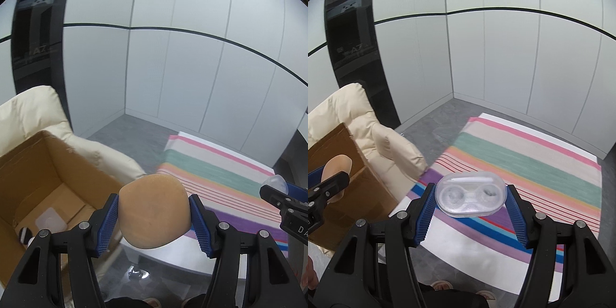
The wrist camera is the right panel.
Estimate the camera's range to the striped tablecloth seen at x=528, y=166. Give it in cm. 42.1 centimetres.
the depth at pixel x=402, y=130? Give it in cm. 133.0 centimetres.
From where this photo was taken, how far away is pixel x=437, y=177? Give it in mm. 418 millimetres.
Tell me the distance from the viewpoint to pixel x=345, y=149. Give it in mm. 420 millimetres.
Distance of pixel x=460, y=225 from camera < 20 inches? Yes.
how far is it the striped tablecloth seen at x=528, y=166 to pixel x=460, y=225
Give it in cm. 26.8 centimetres.
